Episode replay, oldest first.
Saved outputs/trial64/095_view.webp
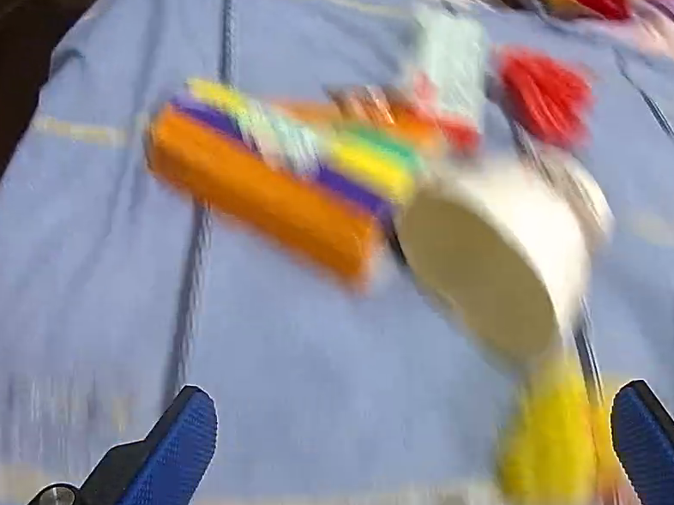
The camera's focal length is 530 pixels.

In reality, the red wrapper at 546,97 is 2.1 inches wide.
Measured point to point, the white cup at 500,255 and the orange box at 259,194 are 3.5 inches apart.
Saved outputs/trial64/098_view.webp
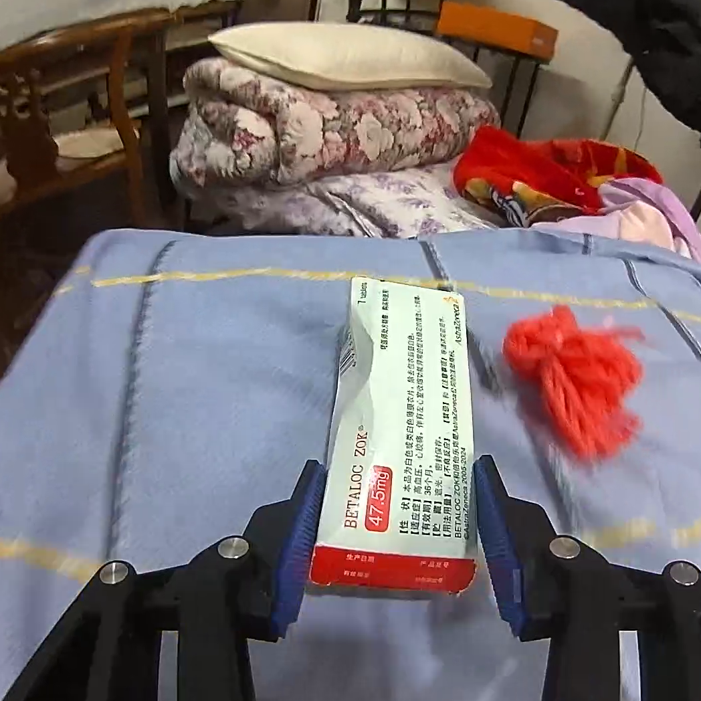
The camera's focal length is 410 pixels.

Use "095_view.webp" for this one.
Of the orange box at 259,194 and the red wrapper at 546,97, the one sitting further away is the red wrapper.
